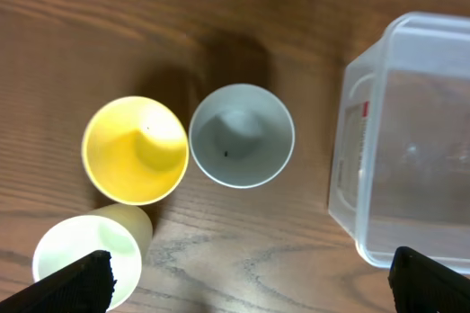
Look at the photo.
Question: Does the yellow bowl at pixel x=134, y=142 lie within pixel columns 0 to width / 2?
Answer: Yes

Question: Suppose the lens faces south horizontally: is the yellow bowl at pixel x=134, y=142 more to the west or east of the image centre?
Answer: East

